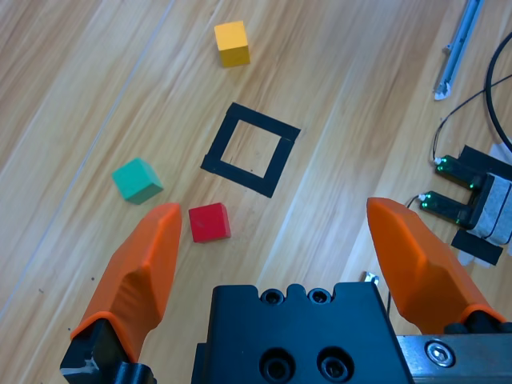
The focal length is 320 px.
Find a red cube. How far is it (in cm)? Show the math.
Location: (209, 221)
Opposite edges: (190, 226), (228, 219)
Apparent size = sqrt((228 - 190)**2 + (226 - 219)**2) = 39 px
Actual size ~ 4.5 cm
Distance from the camera = focal length * actual size / apparent size = 320 * 4.5 / 39 = 36.9 cm
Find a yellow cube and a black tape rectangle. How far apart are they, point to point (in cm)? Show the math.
Yellow cube: pixel (232, 43), depth ~ 40.6 cm
Black tape rectangle: pixel (250, 147), depth ~ 42.3 cm
Gap across the image ~ 13.5 cm
Depth gap = 42.3 - 40.6 = 1.7 cm
Straight-line distance = sqrt(gap across the image**2 + depth gap**2) = sqrt(13.5**2 + 1.7**2) = 13.6 cm
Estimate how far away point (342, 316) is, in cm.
7.3
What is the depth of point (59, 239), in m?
0.42
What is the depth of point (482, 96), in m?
0.42
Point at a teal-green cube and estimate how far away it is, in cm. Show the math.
Location: (138, 178)
Opposite edges: (126, 163), (147, 199)
Apparent size = sqrt((147 - 126)**2 + (199 - 163)**2) = 42 px
Actual size ~ 5.4 cm
Distance from the camera = focal length * actual size / apparent size = 320 * 5.4 / 42 = 41.1 cm
